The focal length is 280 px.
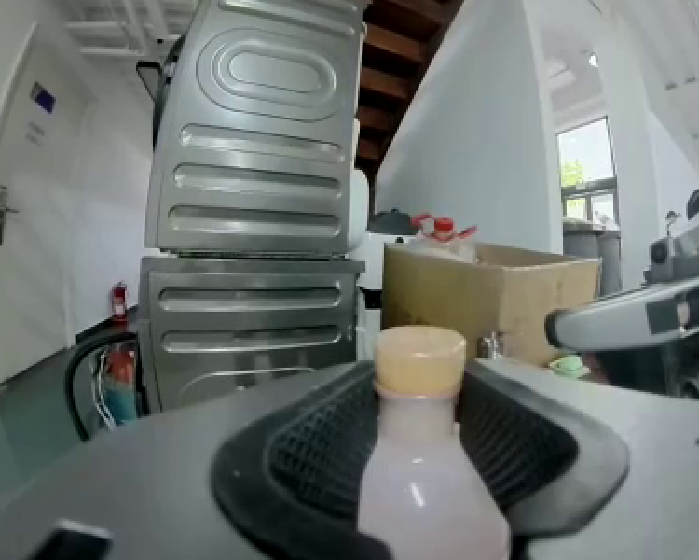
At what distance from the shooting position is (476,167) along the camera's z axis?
51.02 inches

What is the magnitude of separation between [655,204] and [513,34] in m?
1.260

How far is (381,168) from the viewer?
2472mm

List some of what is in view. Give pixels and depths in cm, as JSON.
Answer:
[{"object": "tan cap", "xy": [420, 359], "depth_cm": 9.1}, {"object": "stacked metal machines", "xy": [254, 221], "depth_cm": 64.7}]

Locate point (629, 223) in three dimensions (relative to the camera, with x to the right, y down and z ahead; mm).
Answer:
(1626, -272, 1116)

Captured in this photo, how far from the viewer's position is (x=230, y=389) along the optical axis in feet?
2.206

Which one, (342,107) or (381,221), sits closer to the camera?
(342,107)

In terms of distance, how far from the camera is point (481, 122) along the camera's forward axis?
1.208m

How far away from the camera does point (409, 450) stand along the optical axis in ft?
0.323

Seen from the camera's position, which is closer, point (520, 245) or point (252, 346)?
point (252, 346)

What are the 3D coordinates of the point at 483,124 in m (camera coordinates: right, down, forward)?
(0.681, -0.812, 1.201)

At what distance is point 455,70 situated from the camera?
4.442 ft

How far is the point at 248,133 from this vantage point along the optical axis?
0.614 m

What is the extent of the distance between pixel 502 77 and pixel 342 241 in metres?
1.219

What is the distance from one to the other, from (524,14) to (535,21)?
85 millimetres

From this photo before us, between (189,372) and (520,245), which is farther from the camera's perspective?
(520,245)

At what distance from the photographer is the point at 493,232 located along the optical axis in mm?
1223

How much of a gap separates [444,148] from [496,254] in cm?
88.2
